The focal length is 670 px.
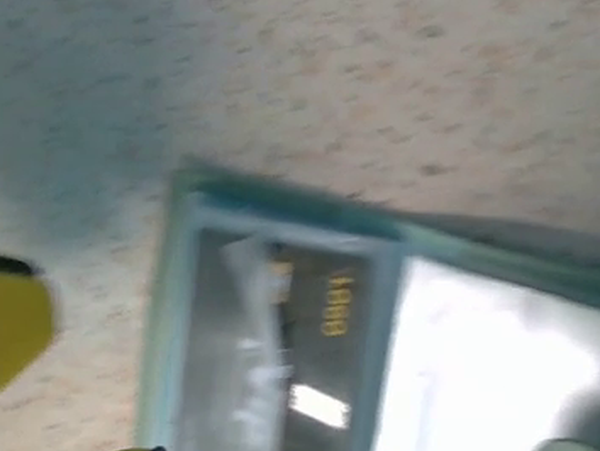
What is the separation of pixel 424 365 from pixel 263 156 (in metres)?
0.080

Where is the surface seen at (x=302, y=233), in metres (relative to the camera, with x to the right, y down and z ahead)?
(0.001, 0.002, 0.183)

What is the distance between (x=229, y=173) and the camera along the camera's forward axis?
21.2 centimetres

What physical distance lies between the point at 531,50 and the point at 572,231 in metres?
0.047

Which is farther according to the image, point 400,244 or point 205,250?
point 205,250

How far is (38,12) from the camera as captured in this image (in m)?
0.258

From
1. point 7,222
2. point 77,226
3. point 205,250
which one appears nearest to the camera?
point 205,250

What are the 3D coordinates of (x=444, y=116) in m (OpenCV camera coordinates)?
(0.039, -0.029, 0.174)

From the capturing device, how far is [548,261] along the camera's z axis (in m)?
0.160

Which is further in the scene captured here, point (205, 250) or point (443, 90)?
point (205, 250)

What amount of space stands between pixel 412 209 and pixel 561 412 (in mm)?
65

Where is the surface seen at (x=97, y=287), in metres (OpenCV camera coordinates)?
(-0.070, 0.022, 0.244)

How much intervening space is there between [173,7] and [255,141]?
0.055 m

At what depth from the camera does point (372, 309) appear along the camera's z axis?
176 mm

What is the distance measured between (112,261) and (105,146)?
40mm

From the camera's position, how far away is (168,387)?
0.210 meters

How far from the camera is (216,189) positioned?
0.209 meters

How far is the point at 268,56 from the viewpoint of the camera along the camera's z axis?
20.4cm

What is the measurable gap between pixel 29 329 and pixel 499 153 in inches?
4.66

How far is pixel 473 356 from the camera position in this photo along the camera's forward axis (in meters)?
0.164

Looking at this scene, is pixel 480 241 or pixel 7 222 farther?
pixel 7 222

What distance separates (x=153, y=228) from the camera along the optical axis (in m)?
0.230

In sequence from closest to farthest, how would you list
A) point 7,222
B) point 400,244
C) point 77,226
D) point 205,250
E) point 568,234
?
point 568,234 → point 400,244 → point 205,250 → point 77,226 → point 7,222
